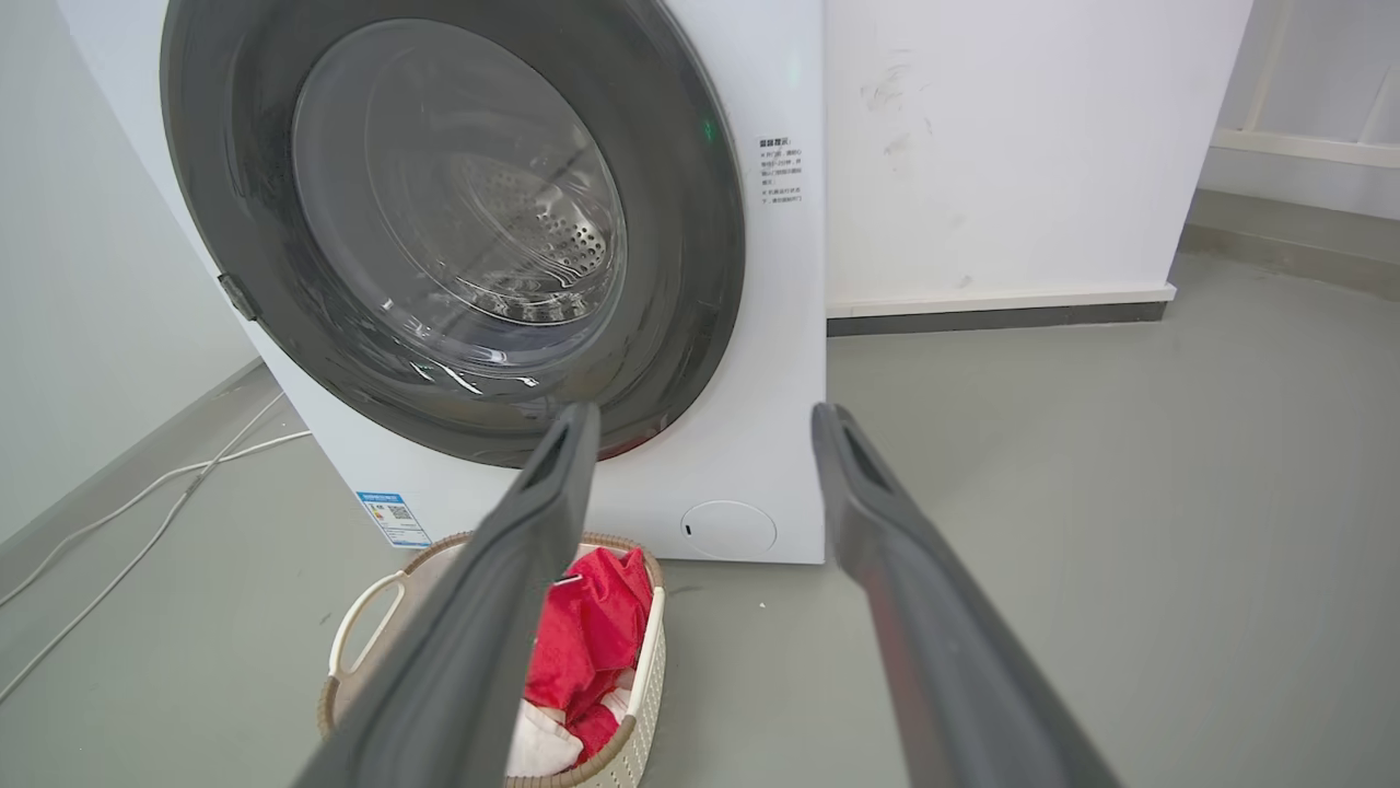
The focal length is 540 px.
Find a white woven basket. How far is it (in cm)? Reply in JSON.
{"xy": [629, 740], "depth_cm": 43.4}
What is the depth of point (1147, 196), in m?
0.901
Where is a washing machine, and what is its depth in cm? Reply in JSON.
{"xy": [493, 193], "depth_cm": 49.0}
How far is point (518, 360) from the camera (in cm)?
56.4
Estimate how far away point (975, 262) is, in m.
1.004
